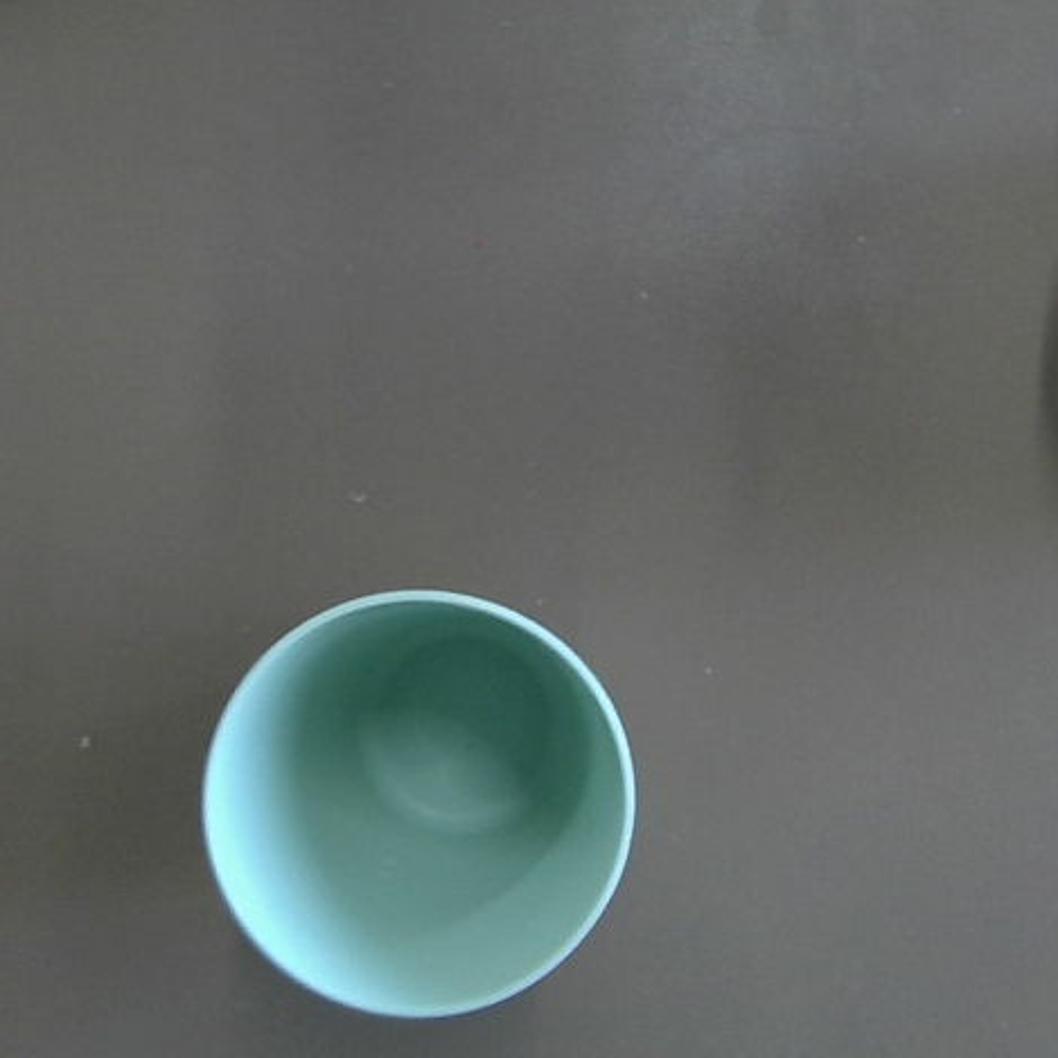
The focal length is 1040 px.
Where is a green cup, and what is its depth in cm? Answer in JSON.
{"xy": [420, 774], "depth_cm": 26.9}
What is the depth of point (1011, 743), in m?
0.27
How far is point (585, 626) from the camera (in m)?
0.27
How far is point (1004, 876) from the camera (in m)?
0.27
